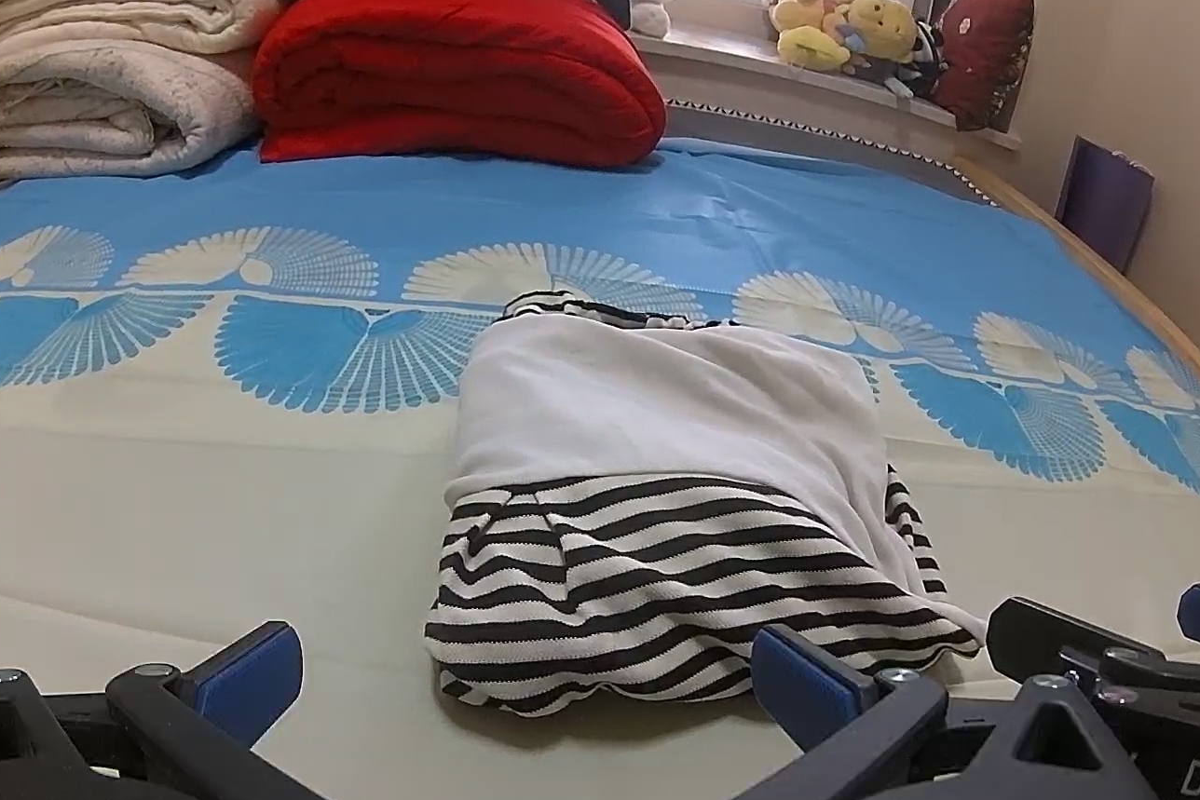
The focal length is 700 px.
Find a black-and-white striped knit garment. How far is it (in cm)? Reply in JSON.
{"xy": [643, 589], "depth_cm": 28.9}
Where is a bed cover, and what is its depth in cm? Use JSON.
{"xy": [120, 425], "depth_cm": 44.3}
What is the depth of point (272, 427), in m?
0.455
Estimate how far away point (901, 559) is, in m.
0.362
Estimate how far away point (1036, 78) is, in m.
1.136
